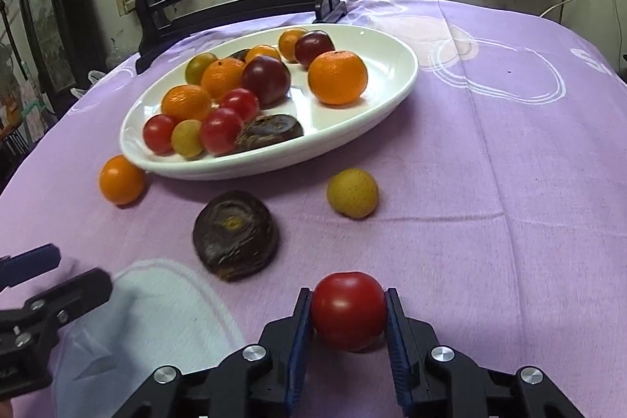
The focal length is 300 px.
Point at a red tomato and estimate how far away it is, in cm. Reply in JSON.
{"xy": [348, 301], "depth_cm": 10.4}
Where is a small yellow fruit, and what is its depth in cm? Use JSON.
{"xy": [351, 191], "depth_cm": 14.7}
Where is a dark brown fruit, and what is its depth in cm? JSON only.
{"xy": [235, 231], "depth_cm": 13.4}
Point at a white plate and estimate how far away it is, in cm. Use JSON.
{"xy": [392, 64], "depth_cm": 23.0}
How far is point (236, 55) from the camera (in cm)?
25.8
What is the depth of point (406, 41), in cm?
29.3
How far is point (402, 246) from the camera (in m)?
0.145
